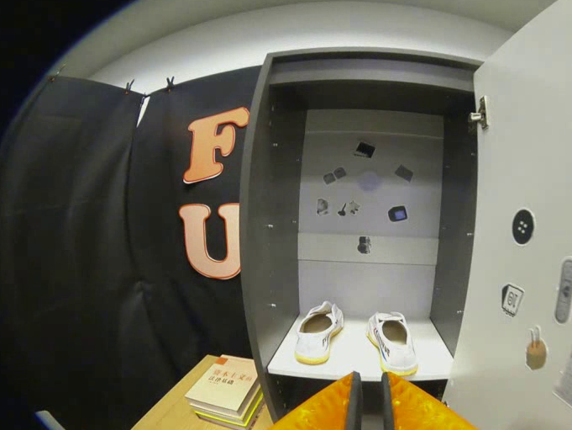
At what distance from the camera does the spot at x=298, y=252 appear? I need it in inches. 26.2
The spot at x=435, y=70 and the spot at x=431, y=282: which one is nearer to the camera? spot at x=435, y=70
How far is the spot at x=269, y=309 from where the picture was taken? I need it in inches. 17.8
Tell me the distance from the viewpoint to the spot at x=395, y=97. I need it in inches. 17.5
